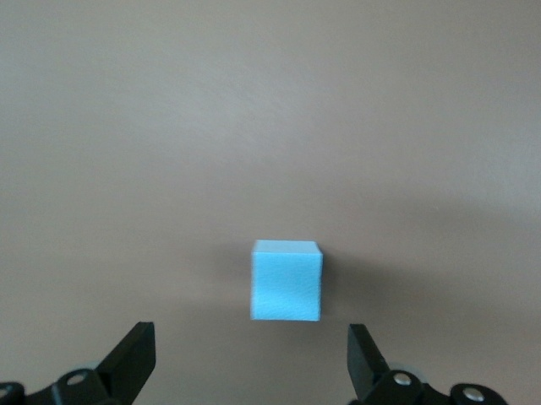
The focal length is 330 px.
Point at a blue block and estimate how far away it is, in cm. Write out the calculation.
Position in the image: (286, 266)
Edges: (252, 279), (321, 281)
Size in the image = sqrt((321 - 252)^2 + (281 - 279)^2) = 69 px
Physical size: about 5.8 cm
Distance = focal length * physical size / size in the image = 330 * 5.8 / 69 = 27.7 cm
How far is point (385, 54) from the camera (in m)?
0.319
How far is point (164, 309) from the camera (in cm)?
34.8
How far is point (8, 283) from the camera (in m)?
0.348
